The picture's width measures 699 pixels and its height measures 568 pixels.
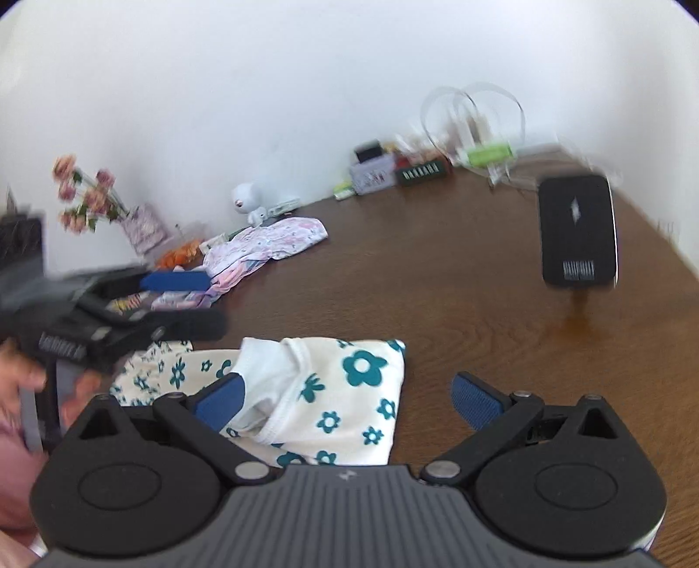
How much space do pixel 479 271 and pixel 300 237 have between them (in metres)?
0.347

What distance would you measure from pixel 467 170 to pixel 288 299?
0.412 metres

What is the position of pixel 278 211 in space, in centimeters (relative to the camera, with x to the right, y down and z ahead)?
(-18.5, -22.1, 82.2)

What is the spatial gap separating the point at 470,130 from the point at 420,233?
330 mm

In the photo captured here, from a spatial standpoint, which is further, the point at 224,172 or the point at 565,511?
the point at 224,172

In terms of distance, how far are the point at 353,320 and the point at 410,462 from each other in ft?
0.558

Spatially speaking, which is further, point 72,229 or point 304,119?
point 72,229

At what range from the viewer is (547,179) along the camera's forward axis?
20.7cm

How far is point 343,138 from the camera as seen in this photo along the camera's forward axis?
2.313 feet

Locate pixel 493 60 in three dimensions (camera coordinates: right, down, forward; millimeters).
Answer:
(297, -485, 494)

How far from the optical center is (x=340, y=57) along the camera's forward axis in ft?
1.910

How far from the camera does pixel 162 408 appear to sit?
0.075m

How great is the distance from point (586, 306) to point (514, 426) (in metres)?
0.205

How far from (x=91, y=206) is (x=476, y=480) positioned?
1193mm

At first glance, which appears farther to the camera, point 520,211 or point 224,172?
point 224,172

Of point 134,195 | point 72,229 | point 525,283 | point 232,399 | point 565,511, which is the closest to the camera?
point 565,511

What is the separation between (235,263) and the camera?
21.58 inches

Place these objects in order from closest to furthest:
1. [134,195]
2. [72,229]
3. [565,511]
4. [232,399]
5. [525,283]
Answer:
[565,511] < [232,399] < [525,283] < [72,229] < [134,195]

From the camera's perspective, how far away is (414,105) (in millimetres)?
611

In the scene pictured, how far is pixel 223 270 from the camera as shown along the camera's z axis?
1.779 feet

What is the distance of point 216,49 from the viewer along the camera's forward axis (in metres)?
0.614

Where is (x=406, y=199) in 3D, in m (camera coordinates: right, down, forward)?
(0.101, -0.172, 0.556)

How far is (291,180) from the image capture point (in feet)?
2.658
